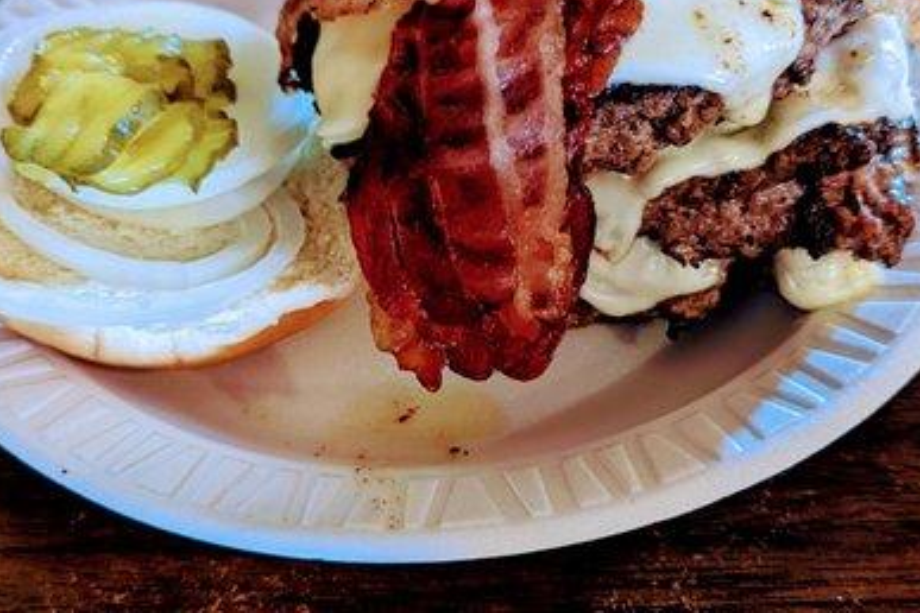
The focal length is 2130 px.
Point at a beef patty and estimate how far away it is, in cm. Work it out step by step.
Pixel: (785, 212)
Edges: (581, 307), (918, 158)
Size in pixels = √((918 - 581)² + (307 - 158)²) = 368 px
Physical size ≈ 8.3 cm
Distance from the camera = focal length × physical size / size in pixels = 2130 × 8.3 / 368 = 48.0 cm
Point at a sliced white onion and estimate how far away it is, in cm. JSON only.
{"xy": [169, 17], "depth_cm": 54.1}
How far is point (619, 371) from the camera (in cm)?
50.2
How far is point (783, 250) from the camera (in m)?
0.496
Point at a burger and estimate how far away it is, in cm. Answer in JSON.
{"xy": [614, 67], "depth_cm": 45.4}
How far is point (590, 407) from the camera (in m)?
0.493
